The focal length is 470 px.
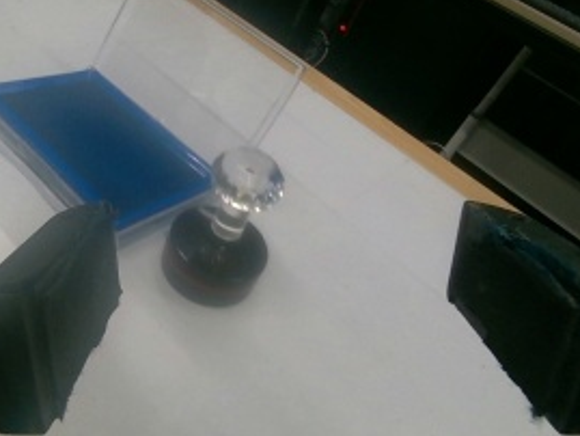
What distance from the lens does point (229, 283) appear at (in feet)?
0.742

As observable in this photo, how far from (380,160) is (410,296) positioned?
15.9 centimetres

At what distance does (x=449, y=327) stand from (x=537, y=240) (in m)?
0.233

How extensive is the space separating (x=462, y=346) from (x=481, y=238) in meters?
0.224

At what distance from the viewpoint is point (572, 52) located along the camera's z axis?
1.063 meters

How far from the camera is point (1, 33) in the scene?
13.19 inches

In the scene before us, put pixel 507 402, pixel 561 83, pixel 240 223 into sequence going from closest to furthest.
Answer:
pixel 240 223 → pixel 507 402 → pixel 561 83

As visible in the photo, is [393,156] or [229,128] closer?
[229,128]

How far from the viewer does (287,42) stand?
1749mm

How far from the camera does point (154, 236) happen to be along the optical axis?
0.251 m

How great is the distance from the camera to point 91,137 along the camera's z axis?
268 millimetres

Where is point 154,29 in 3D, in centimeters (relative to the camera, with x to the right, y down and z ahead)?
(-9.1, -12.6, 30.4)

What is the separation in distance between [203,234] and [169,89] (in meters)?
0.127

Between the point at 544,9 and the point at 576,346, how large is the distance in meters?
1.460

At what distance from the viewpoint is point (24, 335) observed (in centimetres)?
6.0

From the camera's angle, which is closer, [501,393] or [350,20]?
[501,393]

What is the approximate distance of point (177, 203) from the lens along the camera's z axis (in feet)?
0.843

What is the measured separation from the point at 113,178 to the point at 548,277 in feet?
0.735

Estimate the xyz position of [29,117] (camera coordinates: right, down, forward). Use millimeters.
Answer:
(-151, -58, 258)

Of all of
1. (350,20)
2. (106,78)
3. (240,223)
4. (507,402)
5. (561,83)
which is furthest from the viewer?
(350,20)

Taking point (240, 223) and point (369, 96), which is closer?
point (240, 223)

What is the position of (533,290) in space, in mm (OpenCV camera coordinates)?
(39, 12, 79)

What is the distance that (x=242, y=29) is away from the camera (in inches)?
11.17
